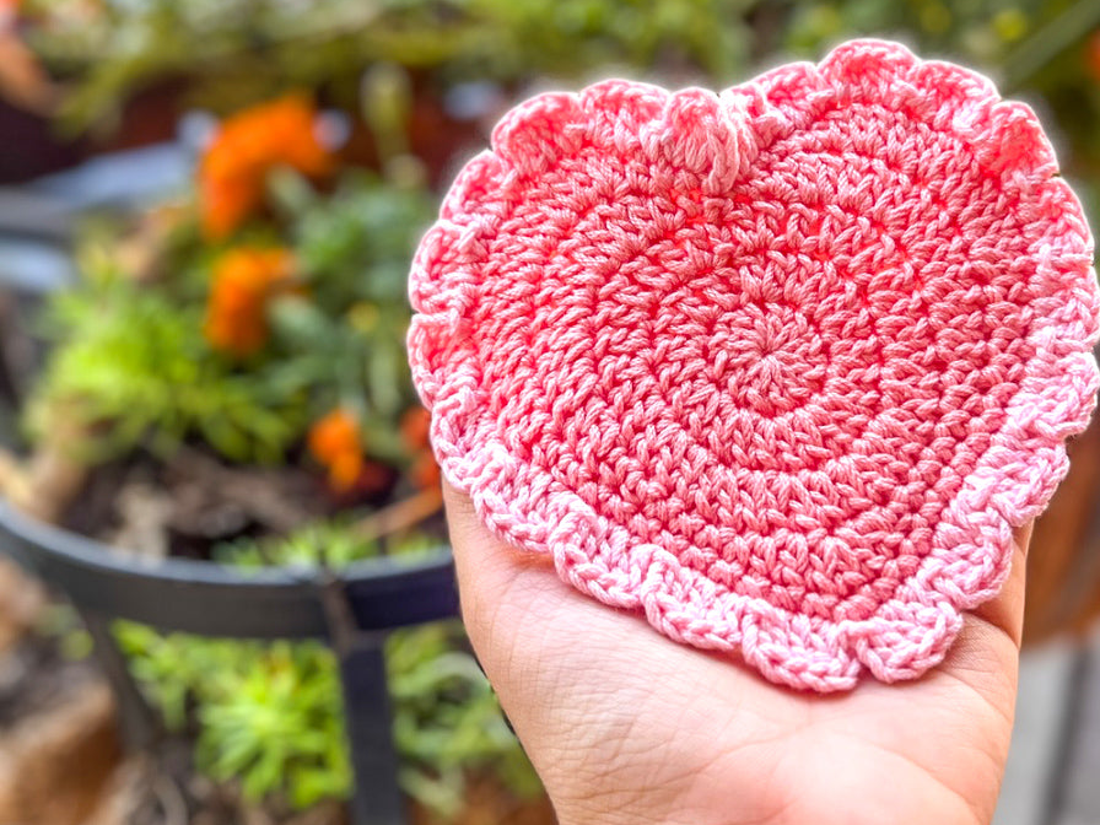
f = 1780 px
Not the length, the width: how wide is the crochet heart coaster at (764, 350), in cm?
10.6 cm

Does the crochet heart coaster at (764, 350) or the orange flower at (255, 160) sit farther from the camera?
the orange flower

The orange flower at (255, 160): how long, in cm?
5.2 cm

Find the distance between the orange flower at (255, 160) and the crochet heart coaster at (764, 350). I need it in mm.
343 mm

